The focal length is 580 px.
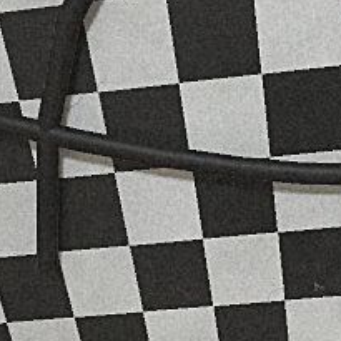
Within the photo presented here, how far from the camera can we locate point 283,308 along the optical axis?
146 mm

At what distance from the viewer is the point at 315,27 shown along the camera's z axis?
5.09 inches

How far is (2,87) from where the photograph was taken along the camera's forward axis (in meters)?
0.15

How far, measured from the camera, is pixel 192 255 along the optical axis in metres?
0.15
